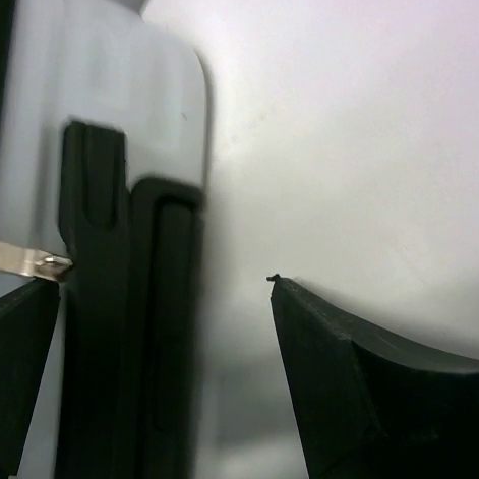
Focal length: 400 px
Excluding the object nearer the right edge of the view, which one remains, the black moulded strip @ (159, 326) or the luggage @ (37, 143)?
The luggage.
If an outpainting tool extended the scene outward past the luggage @ (37, 143), away from the black moulded strip @ (159, 326), which border would grow, right or left?
Left.
If this picture were rotated 90 degrees counterclockwise, which of the black moulded strip @ (159, 326) or the luggage @ (37, 143) would be further left?
The luggage.
